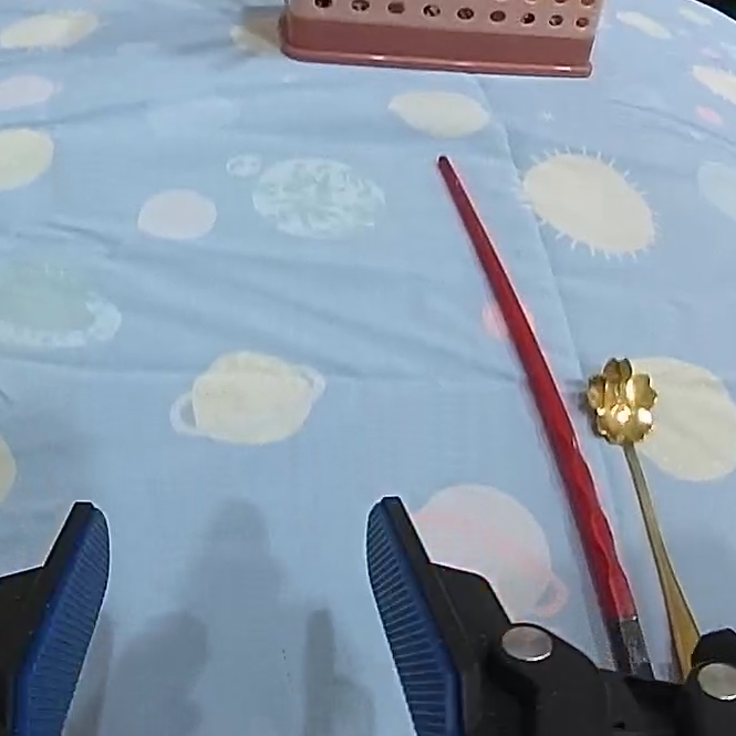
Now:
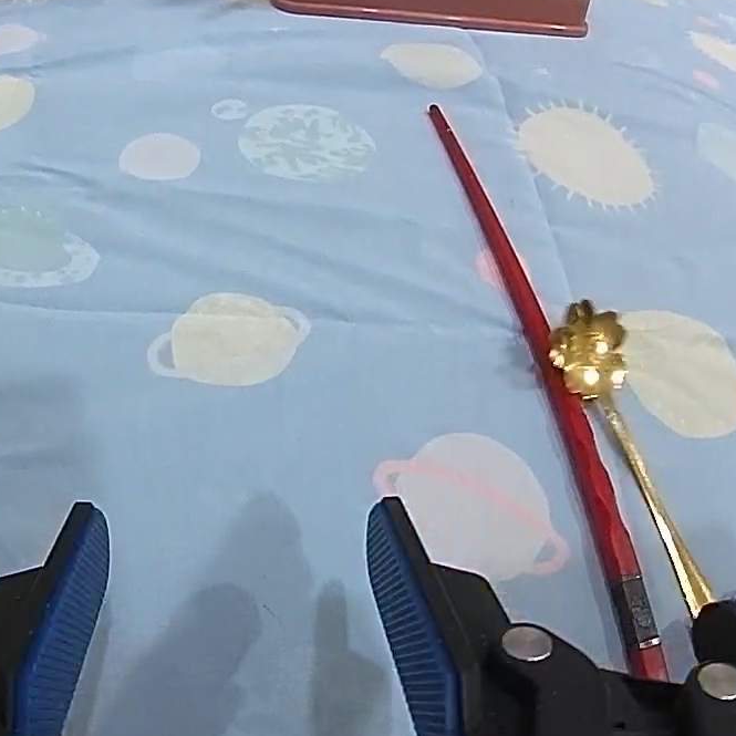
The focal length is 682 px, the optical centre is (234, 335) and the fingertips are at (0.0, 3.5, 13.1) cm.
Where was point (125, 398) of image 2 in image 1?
[149, 456]
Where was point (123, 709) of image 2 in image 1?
out of view
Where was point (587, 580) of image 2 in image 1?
[586, 619]
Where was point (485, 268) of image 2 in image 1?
[491, 321]
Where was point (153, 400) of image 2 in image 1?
[175, 457]
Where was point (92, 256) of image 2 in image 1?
[114, 315]
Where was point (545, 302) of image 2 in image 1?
[548, 353]
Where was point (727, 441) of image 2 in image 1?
[724, 482]
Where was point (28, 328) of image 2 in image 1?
[54, 387]
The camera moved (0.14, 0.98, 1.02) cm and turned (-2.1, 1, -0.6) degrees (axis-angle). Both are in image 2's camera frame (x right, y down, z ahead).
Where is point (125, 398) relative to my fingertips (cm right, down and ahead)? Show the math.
Same point in image 1: (149, 456)
Lens distortion: small
Without the rotation = (149, 456) rotated by (2.1, -1, 0.6) degrees = (136, 430)
Disparity in y = 430 - 398 = 32 px
Pixels from centre = 430 - 335 = 95 px
Depth = (focal length × move down - pixels from centre × move ahead) / disparity = (682 × 0.98 - 95 × 1.02) / 32 = (668.36 - 96.9) / 32 = 571.46 / 32 = 17.9 cm
Right of the camera = (x - centre x) × depth / focal length = (125 - 234) × 17.9 / 682 = -2.9 cm
Down from the camera = (y - centre y) × depth / focal length = (398 - 335) × 17.9 / 682 = 1.7 cm
Offset = (right, down, depth) - fingertips = (-2.9, 1.7, 17.9) - (0.0, 3.5, 13.1) = (-2.9, -1.8, 4.8) cm
Between the fingers? no
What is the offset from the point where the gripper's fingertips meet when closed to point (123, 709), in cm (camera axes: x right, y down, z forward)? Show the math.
Same point in image 1: out of view, so can't triangulate
Depth ≈ 13.0 cm
Right of the camera ≈ -2.4 cm
Down from the camera ≈ 8.1 cm
Offset = (right, down, depth) - fingertips = (-2.4, 8.1, 13.0) - (0.0, 3.5, 13.1) = (-2.4, 4.6, -0.1) cm
Between the fingers? no
